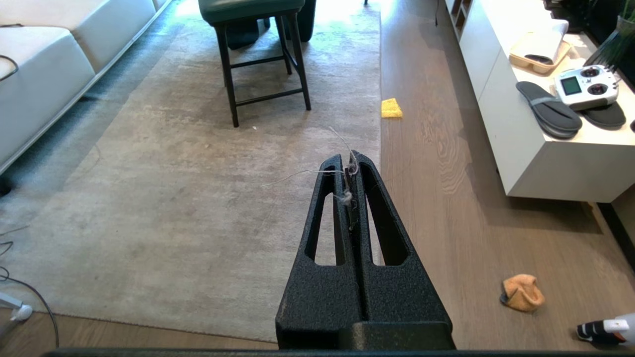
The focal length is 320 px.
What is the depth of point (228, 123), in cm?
170.7
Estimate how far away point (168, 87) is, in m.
1.930
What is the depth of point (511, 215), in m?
1.303
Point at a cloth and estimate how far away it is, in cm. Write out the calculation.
Location: (522, 293)
Edge pixels: (501, 303), (538, 287)
Apparent size = √((538 - 501)² + (303 - 287)²) = 40 px
Real size ≈ 12.9 cm
Depth = focal length × real size / apparent size = 320 × 12.9 / 40 = 103.2 cm
